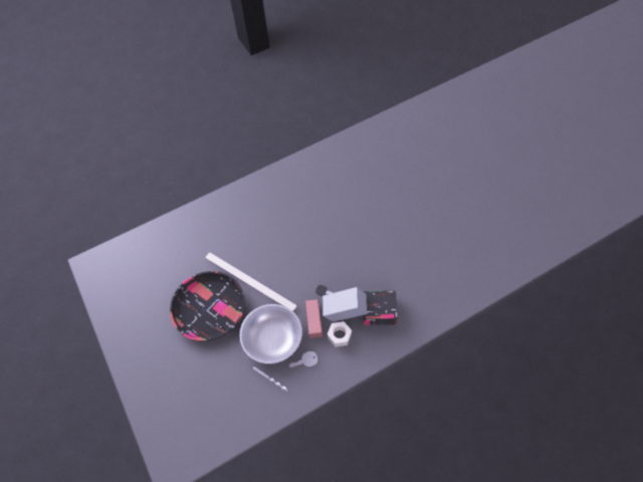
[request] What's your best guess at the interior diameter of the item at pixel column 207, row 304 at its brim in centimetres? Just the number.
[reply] 13.6
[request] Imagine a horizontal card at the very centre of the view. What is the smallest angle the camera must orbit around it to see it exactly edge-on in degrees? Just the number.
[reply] 60
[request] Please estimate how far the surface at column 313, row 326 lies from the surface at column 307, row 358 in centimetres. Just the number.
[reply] 5.9
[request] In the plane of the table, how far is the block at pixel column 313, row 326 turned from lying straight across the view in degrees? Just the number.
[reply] 84
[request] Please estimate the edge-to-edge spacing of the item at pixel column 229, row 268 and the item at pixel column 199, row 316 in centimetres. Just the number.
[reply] 1.2
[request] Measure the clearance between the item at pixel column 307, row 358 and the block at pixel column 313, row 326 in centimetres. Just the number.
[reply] 2.6
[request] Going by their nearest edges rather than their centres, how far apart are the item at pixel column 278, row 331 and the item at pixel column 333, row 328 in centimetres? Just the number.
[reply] 4.7
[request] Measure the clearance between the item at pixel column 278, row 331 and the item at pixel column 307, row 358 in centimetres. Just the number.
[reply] 1.6
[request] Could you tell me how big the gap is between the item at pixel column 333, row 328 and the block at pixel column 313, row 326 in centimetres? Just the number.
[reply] 1.0
